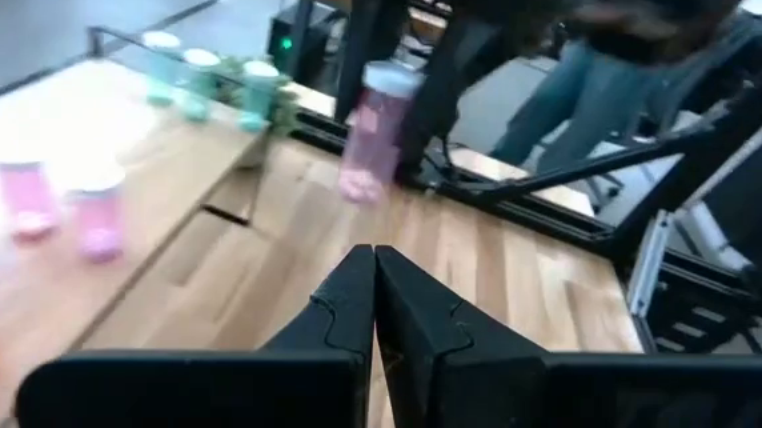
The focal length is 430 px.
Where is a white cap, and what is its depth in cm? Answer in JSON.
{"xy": [389, 79], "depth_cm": 19.2}
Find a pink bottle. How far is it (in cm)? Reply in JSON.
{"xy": [25, 190], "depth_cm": 24.6}
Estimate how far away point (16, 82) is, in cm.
197.2
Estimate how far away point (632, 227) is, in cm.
63.1
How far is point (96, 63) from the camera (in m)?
0.436
